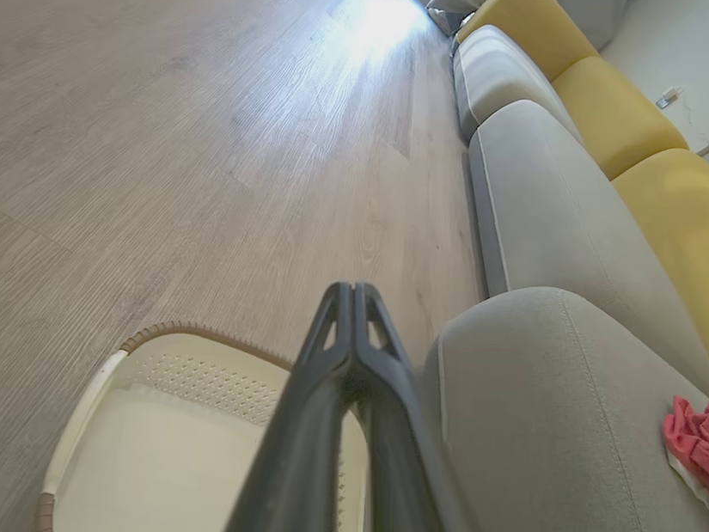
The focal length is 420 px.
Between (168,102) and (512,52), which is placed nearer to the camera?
(168,102)

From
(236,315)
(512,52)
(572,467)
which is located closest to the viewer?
(572,467)

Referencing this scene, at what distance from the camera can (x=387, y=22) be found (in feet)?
7.118

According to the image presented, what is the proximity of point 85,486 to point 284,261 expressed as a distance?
44.4 centimetres

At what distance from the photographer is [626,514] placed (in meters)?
0.405

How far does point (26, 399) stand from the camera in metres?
0.422

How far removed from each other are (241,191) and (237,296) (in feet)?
0.753

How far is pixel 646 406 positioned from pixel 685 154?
160.1cm

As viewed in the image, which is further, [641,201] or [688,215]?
[641,201]

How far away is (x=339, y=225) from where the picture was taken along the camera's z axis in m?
0.913

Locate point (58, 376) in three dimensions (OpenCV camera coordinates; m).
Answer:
(-0.313, 0.118, 0.450)

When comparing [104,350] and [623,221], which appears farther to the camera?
[623,221]

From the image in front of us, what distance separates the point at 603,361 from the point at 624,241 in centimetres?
69.2

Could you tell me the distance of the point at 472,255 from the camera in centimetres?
127.1

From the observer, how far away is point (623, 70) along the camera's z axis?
104.75 inches

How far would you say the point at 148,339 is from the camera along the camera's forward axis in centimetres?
38.5

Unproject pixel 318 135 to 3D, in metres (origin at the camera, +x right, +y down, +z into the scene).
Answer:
(-0.094, -0.337, 1.075)

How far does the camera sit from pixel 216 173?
765 millimetres

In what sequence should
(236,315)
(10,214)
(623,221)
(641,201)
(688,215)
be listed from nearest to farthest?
(10,214) < (236,315) < (623,221) < (688,215) < (641,201)

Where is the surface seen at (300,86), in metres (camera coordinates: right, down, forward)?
(-0.153, -0.503, 1.158)

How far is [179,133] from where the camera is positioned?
2.486ft

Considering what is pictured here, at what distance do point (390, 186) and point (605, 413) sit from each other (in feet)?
2.684

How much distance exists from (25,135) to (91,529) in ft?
1.673
